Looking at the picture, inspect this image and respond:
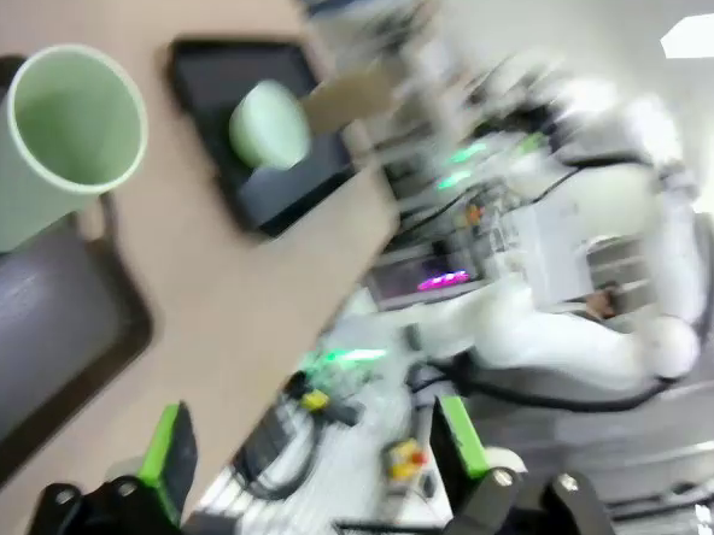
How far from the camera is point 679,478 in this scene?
2.214 m

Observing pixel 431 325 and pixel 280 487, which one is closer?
pixel 280 487

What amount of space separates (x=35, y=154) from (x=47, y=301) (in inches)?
4.72

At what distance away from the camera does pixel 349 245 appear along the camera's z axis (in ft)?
2.523

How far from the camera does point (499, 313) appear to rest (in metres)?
0.773

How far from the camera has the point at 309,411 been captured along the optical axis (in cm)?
77.6

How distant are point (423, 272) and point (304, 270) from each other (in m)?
2.761

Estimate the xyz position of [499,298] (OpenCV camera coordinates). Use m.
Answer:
(0.279, 0.059, 0.822)

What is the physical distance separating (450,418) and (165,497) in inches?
3.20

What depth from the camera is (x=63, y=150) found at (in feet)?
0.807

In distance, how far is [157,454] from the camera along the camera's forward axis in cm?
10.2

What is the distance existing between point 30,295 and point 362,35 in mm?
4216

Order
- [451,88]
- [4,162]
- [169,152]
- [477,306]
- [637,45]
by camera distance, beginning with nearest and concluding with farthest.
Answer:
[4,162]
[169,152]
[477,306]
[451,88]
[637,45]

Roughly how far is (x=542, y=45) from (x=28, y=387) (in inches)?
186.03

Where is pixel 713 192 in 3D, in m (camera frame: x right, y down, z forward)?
(3.172, -0.701, 2.937)

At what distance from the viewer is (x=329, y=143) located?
793mm

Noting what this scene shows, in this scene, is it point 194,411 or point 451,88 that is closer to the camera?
point 194,411

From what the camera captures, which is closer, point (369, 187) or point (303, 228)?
point (303, 228)

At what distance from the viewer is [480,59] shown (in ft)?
13.286

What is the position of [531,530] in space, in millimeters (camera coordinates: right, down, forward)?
(44, 65, 89)

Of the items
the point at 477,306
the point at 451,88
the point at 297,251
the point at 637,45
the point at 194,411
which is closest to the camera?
the point at 194,411

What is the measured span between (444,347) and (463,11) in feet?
14.040

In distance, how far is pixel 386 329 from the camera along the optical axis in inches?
34.71
